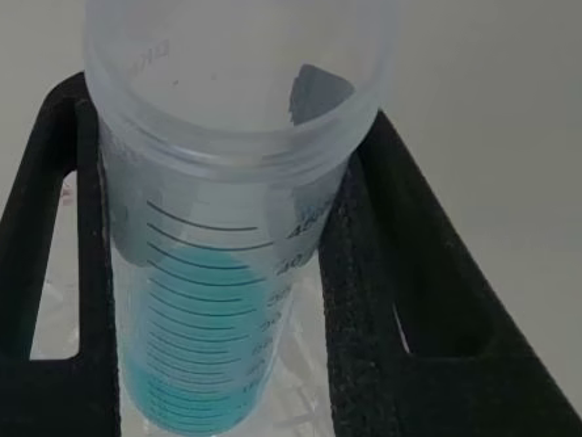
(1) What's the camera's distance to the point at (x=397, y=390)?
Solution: ~0.080m
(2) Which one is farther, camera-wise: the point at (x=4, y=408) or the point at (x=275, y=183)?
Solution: The point at (x=275, y=183)
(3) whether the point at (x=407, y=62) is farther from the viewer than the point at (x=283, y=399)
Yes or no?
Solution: Yes
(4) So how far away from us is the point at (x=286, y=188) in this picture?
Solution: ~0.102m
